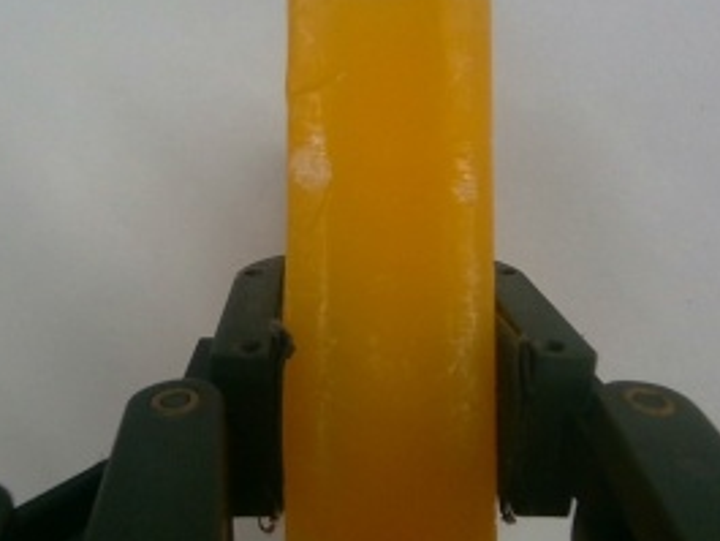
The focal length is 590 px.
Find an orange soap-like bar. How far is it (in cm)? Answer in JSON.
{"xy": [387, 308], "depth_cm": 8.2}
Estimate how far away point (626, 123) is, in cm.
17.0
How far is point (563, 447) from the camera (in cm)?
7.7
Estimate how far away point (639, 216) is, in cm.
16.7
